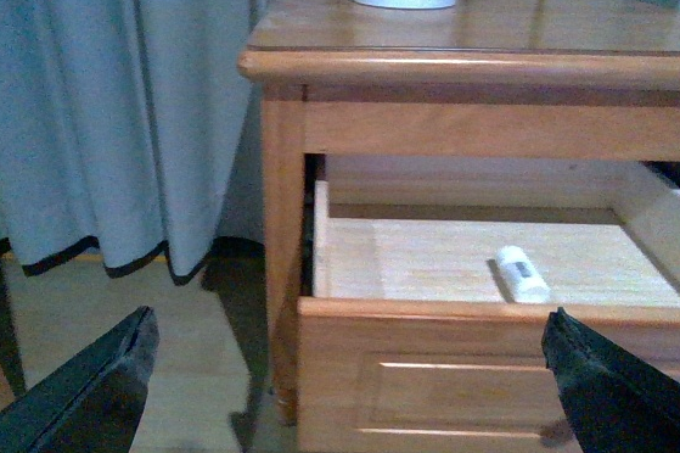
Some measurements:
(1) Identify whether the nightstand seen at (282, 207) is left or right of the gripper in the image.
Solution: left
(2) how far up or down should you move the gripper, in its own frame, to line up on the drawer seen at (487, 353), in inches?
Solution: down by 6.0in
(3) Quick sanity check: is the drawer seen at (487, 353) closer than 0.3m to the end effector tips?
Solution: yep
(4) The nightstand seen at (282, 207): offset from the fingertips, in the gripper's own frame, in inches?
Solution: left by 1.1in; down by 4.9in; forward by 11.5in
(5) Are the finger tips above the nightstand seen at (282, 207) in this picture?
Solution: nope
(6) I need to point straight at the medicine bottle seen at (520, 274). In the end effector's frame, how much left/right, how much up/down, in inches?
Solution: right by 6.8in; down by 6.7in
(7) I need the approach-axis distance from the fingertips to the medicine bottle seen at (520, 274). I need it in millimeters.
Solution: 257mm
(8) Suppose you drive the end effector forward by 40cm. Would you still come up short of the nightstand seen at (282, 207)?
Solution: nope
